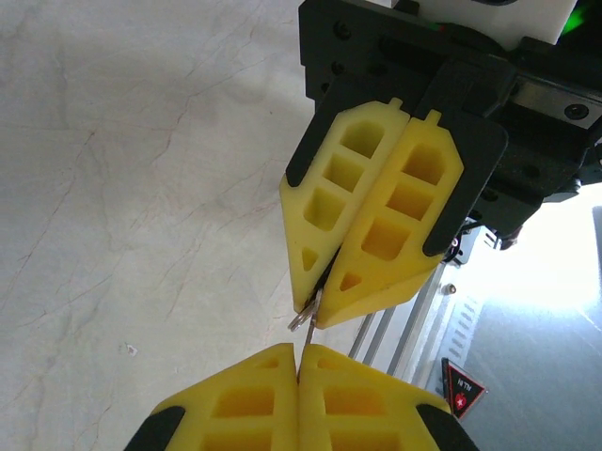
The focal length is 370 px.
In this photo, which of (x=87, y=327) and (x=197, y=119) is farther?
(x=197, y=119)

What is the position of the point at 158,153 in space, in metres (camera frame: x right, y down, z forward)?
(-0.108, -0.058, 0.289)

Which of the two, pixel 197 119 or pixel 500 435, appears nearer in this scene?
pixel 197 119

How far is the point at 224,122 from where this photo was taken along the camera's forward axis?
1.047 feet

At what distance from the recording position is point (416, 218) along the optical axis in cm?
10.5

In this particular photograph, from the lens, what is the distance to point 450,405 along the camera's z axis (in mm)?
368

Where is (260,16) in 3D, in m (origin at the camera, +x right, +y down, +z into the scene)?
(-0.034, -0.203, 0.354)

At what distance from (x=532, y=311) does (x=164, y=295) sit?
1.454 ft

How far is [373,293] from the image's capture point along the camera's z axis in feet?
0.32

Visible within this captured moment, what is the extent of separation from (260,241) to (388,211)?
223 mm

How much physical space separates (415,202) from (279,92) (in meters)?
0.28

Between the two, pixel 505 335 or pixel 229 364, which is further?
pixel 505 335

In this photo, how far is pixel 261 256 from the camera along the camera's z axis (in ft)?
1.03

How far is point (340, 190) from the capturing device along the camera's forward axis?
10.4 cm

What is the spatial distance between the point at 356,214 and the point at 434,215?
0.02m

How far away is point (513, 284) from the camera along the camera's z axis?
0.46m

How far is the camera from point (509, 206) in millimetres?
138

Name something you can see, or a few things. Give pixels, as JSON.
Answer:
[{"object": "key", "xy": [306, 335]}]
